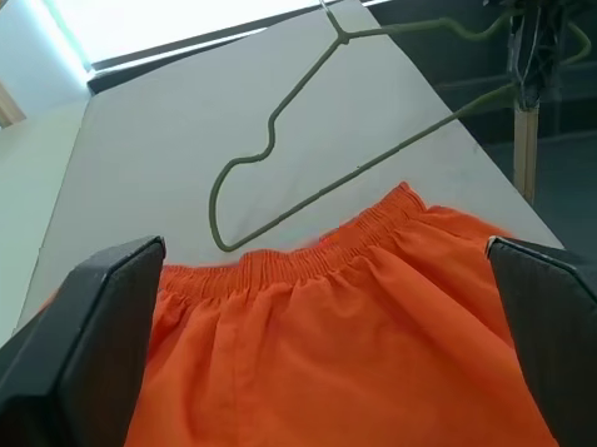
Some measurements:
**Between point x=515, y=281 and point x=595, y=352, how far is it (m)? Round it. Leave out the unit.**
0.03

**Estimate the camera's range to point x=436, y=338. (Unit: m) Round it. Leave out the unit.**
0.25

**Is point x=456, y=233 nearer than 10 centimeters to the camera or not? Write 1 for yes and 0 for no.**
0

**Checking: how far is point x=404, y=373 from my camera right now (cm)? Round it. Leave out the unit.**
25

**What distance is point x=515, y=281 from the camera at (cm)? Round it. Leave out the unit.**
10

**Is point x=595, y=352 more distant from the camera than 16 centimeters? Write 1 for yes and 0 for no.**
0

